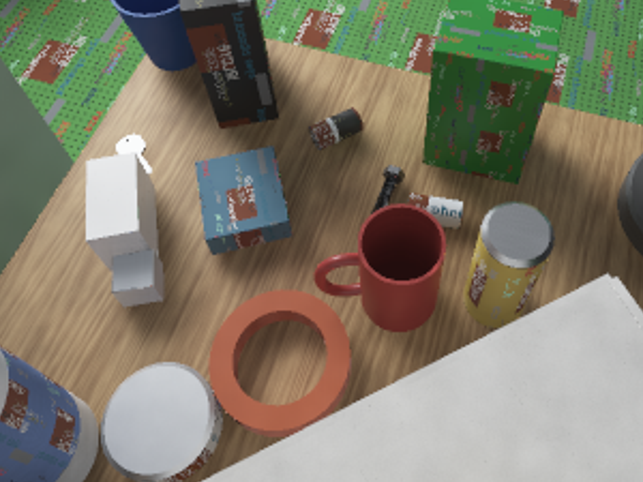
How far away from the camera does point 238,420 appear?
550mm

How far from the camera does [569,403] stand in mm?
320

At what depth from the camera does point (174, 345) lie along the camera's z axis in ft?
1.986

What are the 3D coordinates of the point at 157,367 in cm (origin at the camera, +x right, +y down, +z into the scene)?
(-12.4, 9.4, 56.2)

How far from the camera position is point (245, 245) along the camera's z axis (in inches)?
25.01

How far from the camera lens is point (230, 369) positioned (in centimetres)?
56.7

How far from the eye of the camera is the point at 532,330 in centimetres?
33.6

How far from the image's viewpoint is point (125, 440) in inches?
21.28

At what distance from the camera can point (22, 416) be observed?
0.456 m

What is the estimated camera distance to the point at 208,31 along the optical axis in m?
0.574
